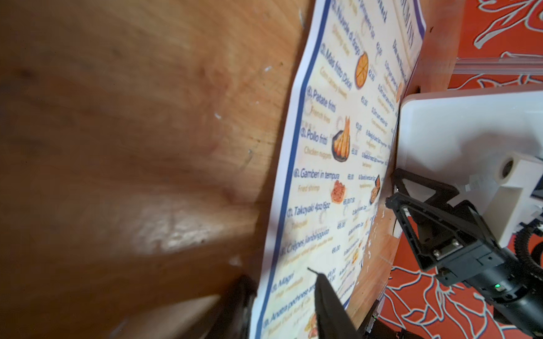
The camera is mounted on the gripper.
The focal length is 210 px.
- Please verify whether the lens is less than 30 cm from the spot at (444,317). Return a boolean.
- False
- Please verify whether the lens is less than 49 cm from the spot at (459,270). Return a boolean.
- True
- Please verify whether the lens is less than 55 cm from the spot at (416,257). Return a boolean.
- True
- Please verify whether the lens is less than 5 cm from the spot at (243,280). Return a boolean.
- False
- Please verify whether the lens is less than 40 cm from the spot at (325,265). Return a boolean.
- True
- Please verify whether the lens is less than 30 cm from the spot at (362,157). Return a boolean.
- True
